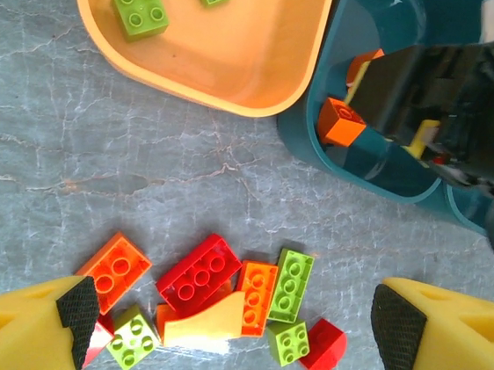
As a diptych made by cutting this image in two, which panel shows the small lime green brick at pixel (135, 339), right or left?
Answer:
Left
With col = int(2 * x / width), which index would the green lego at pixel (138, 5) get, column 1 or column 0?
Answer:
Column 0
